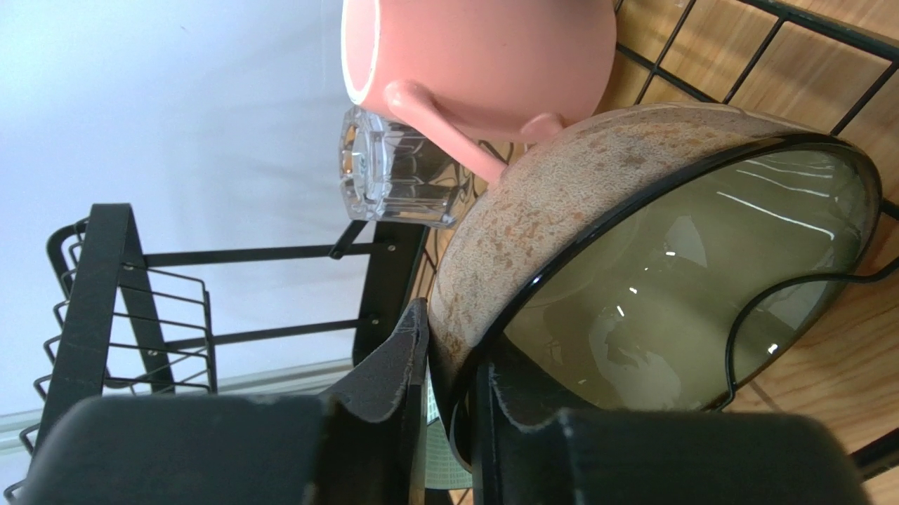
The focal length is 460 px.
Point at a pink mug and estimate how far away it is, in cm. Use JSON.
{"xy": [475, 69], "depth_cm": 18.0}
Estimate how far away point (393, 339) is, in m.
0.107
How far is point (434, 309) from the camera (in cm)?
11.5
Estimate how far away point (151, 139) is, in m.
0.343
